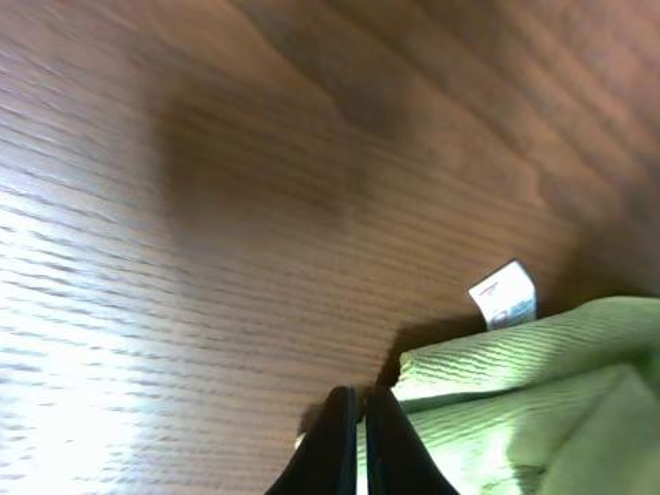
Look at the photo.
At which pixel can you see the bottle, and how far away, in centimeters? I can't tell, because I don't see any bottle.
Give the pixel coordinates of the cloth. (600, 385)
